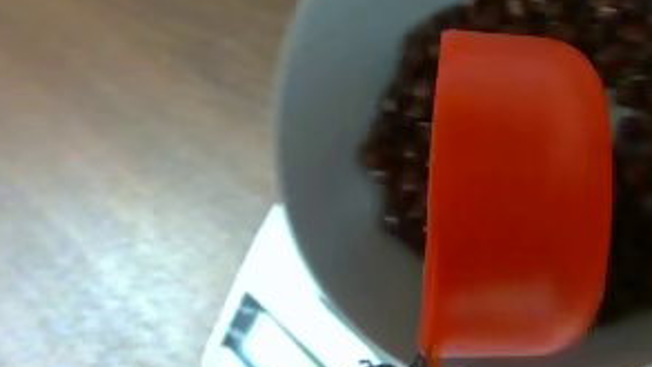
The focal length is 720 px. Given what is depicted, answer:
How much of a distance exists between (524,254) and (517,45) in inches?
1.39

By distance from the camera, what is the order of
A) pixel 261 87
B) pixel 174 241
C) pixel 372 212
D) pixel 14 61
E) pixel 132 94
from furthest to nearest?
pixel 14 61, pixel 132 94, pixel 174 241, pixel 261 87, pixel 372 212

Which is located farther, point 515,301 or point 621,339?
point 621,339

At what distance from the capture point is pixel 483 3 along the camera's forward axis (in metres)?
0.189

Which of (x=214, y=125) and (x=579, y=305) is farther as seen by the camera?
(x=214, y=125)

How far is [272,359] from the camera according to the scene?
0.849 feet

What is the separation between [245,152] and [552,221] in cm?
20.8

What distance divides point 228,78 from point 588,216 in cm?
22.6

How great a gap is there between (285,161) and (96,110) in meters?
0.198

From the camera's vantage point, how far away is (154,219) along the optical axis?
1.078 feet

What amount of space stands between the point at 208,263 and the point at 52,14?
0.564ft

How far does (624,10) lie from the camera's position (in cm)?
16.6

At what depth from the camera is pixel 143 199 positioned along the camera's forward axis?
33.4 cm

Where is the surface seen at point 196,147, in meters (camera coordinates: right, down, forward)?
(-0.053, -0.016, 0.318)

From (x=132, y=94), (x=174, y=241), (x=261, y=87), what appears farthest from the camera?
(x=132, y=94)

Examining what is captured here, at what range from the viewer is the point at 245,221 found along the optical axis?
0.298 meters

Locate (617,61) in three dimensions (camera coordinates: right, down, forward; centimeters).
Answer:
(7.1, -3.0, 16.6)

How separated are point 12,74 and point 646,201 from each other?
0.347m

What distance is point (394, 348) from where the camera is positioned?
164mm

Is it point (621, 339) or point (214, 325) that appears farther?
point (214, 325)

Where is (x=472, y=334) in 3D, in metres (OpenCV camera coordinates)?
(0.022, 0.022, 0.107)

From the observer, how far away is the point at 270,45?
0.981 feet

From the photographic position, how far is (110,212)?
0.347 meters
